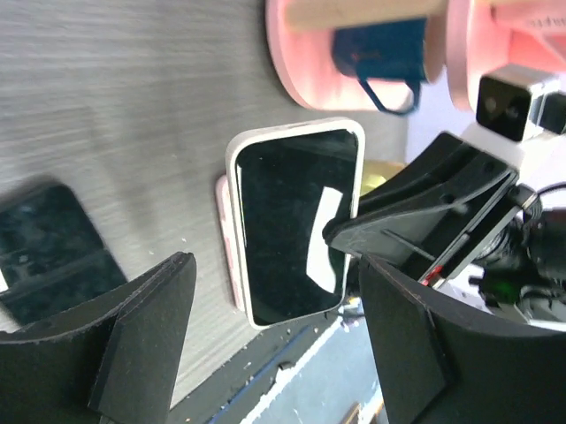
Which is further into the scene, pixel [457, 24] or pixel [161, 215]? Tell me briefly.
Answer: Pixel [161, 215], I'd say.
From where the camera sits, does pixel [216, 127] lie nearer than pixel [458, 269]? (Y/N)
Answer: N.
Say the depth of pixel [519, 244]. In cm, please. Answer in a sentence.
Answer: I'd say 27.5 cm.
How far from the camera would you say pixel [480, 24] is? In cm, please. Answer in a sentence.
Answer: The depth is 27.1 cm.
